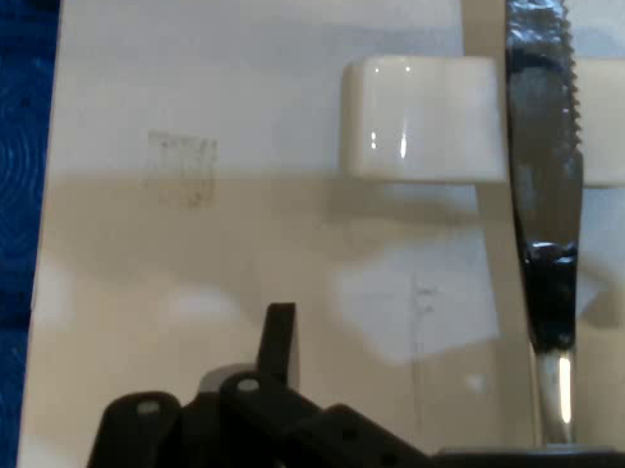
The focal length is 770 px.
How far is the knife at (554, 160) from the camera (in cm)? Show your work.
Real span ≈ 1.8 cm
Endpoints: (508, 164), (582, 158)
Apparent span = √((582 - 508)² + (164 - 158)²) = 74 px
Distance = focal length · real span / apparent span = 770 · 1.8 / 74 = 18.7 cm
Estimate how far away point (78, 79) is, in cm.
21.7
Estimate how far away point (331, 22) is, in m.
0.211
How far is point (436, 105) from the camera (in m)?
0.197
